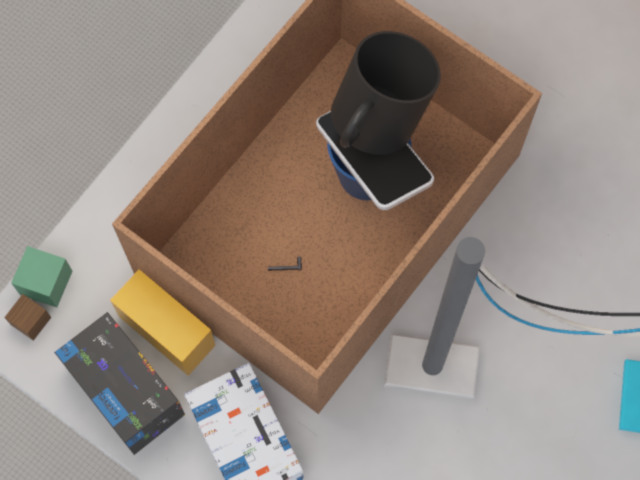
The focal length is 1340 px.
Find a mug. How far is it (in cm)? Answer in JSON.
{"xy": [393, 77], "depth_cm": 143.4}
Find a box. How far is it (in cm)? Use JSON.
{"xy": [120, 383], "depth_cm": 139.0}
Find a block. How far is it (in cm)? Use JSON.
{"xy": [42, 276], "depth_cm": 145.7}
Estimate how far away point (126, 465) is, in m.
1.436
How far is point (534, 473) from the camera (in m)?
1.433
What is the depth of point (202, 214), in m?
1.524
